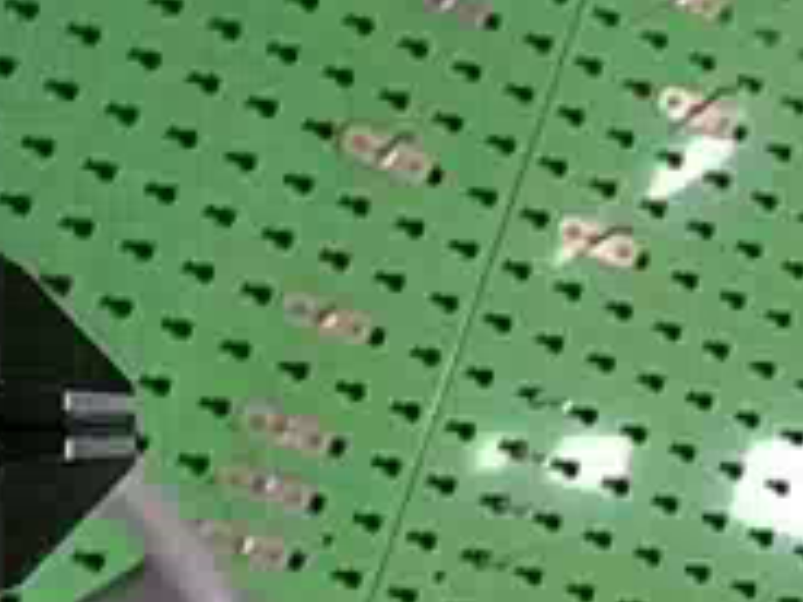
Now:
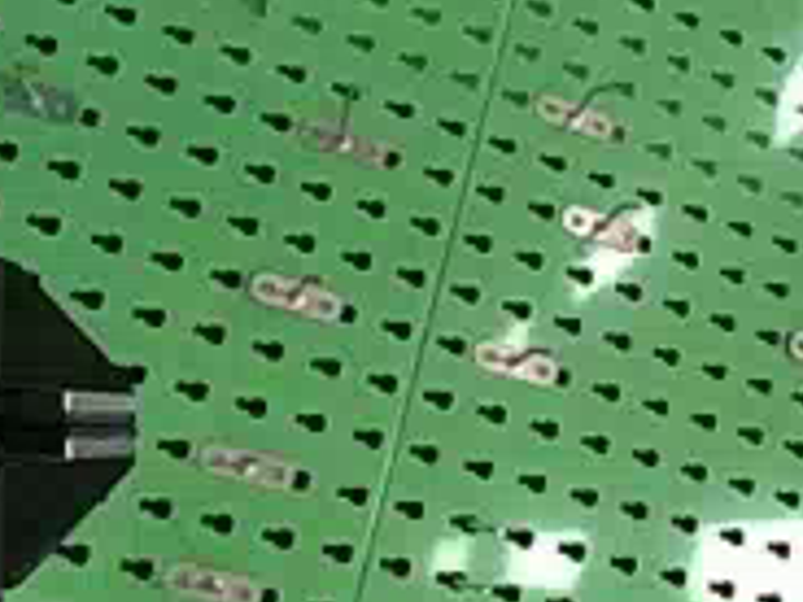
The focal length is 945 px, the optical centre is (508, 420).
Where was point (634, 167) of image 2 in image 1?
[738, 52]
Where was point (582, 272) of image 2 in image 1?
[672, 156]
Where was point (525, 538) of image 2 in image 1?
[589, 416]
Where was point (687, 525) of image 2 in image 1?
[749, 420]
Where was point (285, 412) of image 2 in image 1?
[366, 272]
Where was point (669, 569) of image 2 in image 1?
[727, 462]
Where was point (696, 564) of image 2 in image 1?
[753, 460]
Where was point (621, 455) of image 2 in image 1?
[692, 344]
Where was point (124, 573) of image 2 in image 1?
[202, 409]
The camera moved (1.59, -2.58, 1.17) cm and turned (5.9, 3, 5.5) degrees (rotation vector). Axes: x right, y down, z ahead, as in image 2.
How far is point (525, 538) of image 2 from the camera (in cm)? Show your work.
In image 1: (589, 416)
Lens distortion: small
Without the rotation = (589, 416) rotated by (-5.9, -3, -5.5) degrees = (544, 508)
Disparity in y = 508 - 538 = -30 px
Pixels from centre = 508 - 420 = 88 px
Depth = (focal length · move down - pixels from centre · move ahead) / disparity = (945 · (-2.58) - 88 · 1.17) / (-30) = (-2438.1 - 102.96) / (-30) = -2541.06 / (-30) = 84.7 cm
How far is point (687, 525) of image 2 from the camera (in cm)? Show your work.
In image 1: (749, 420)
Lens distortion: small
Without the rotation = (749, 420) rotated by (-5.9, -3, -5.5) degrees = (701, 496)
Disparity in y = 496 - 525 = -29 px
Pixels from centre = 496 - 420 = 76 px
Depth = (focal length · move down - pixels from centre · move ahead) / disparity = (945 · (-2.58) - 76 · 1.17) / (-29) = (-2438.1 - 88.92) / (-29) = -2527.02 / (-29) = 87.1 cm
